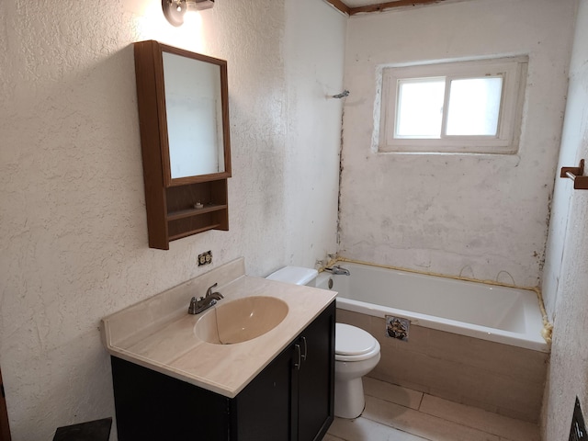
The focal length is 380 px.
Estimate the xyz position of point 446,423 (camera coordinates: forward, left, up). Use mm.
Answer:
(2094, -838, -1110)

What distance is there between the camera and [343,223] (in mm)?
3295

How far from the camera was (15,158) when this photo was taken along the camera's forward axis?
3.41ft

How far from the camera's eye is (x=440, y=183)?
2887 millimetres

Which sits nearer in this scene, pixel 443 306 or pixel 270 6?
pixel 270 6

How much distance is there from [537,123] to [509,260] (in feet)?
3.14

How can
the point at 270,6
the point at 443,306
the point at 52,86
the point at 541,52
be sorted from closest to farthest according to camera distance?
the point at 52,86 → the point at 270,6 → the point at 541,52 → the point at 443,306

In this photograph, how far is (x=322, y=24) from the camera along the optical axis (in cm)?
263

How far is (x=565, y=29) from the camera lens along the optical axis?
2381 millimetres

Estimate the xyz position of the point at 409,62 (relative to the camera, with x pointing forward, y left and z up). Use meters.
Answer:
(2.87, -0.87, 1.18)

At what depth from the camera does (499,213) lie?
2.73 meters

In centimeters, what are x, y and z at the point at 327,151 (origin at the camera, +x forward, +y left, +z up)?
(296, -26, 54)

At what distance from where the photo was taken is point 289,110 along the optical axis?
7.76ft

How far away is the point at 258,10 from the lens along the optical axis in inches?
78.2

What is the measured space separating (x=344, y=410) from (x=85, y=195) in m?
1.72

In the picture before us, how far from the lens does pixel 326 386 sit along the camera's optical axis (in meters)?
1.88

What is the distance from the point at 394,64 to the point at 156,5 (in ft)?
6.63

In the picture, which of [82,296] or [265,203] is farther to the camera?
[265,203]

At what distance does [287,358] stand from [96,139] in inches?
40.1

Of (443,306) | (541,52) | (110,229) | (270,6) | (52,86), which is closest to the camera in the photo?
(52,86)

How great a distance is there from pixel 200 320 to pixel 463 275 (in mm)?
2146

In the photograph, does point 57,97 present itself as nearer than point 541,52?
Yes

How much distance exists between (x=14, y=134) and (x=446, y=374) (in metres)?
2.37
